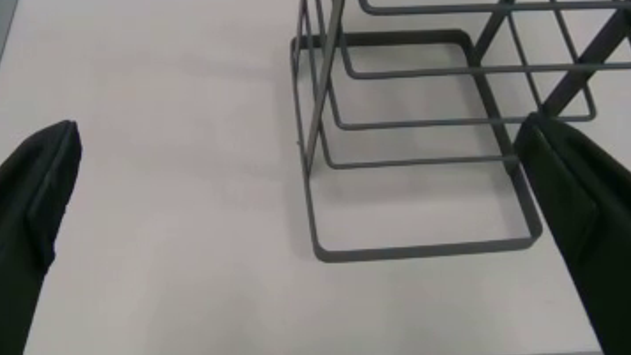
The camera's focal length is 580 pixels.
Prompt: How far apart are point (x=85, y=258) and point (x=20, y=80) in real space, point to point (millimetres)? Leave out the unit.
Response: 139

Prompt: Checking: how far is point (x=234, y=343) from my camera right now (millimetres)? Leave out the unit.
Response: 273

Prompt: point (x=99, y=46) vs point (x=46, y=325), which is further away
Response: point (x=99, y=46)

